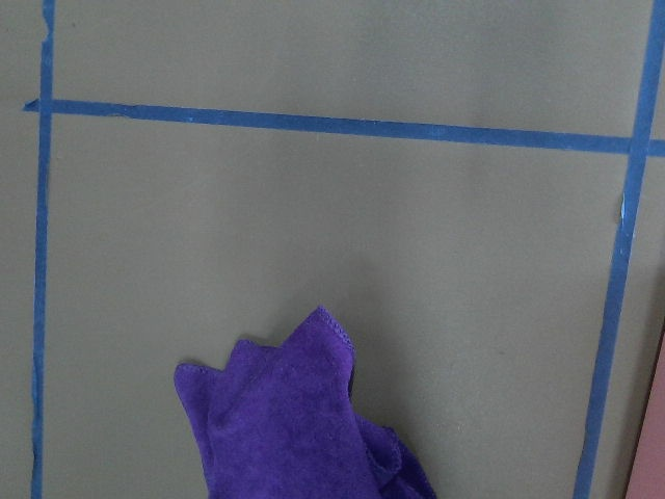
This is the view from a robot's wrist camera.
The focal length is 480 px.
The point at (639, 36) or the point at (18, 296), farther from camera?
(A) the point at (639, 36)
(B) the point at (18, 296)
(B)
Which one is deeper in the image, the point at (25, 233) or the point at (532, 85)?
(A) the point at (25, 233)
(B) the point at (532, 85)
(A)
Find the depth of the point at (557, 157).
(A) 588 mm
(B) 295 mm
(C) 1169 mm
(B)
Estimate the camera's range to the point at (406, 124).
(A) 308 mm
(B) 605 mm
(A)
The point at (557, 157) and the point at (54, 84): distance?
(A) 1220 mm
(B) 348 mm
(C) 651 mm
(B)
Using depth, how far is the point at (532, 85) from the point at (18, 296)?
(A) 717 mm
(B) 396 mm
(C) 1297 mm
(B)
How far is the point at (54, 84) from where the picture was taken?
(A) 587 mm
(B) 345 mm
(B)
